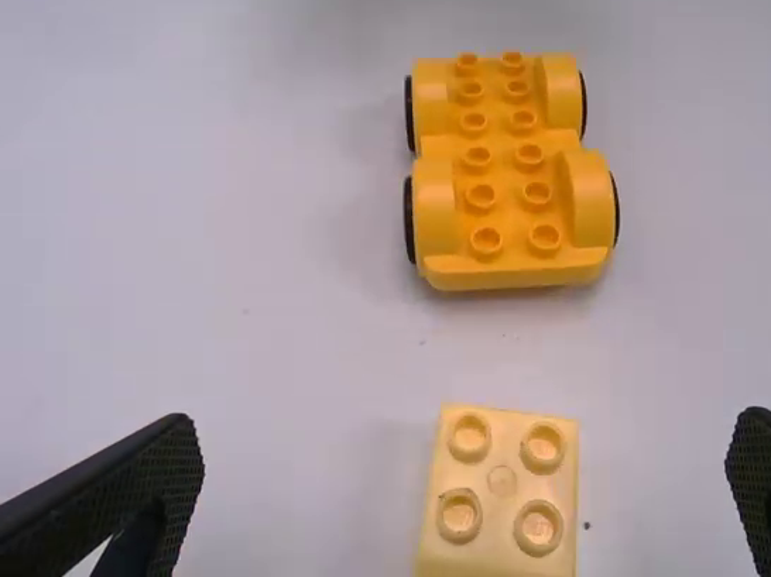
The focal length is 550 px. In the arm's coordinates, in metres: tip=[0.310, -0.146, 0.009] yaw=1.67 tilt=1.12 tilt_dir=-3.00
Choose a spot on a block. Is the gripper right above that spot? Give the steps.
Block: at (499, 491)
Spot straight below the gripper: (477, 487)
Gap right in the picture ≈ 0.004 m
Gap up in the picture ≈ 0.000 m
Picture right, in the arm's axes = (cos(yaw), sin(yaw)) = (cos(1.67), sin(1.67)) = (-0.099, 0.995)
Picture up, in the arm's axes = (-sin(yaw), cos(yaw)) = (-0.995, -0.099)
Move = gap right * picture right + gap up * picture up = 0.004 * (-0.099, 0.995) + 0.000 * (-0.995, -0.099) = (0.000, 0.004) m
New position = tip + move = (0.310, -0.146) + (0.000, 0.004) = (0.310, -0.142) m
Length of the move = sqrt(0.000^2 + 0.004^2) = 0.004 m
Lined up (within 0.02 m)? 0.004 < 0.02, so yes
